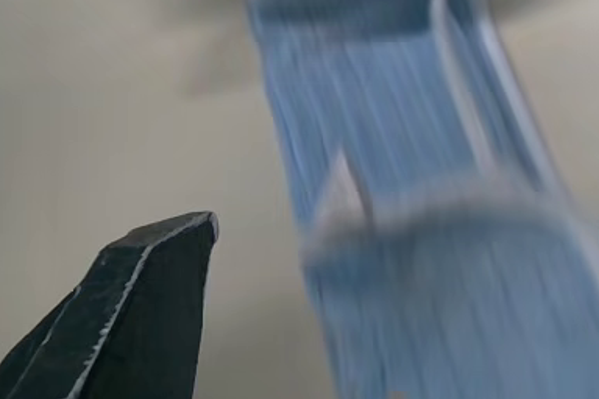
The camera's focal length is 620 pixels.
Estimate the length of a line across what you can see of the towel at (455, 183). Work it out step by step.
Physical span ≈ 10.5 cm
Endpoints: (300, 231), (547, 156)
Span in the image = √((547 − 300)² + (231 − 156)²) = 258 px
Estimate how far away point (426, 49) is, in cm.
27.6
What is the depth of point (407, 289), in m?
0.225
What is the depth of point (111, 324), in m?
0.064
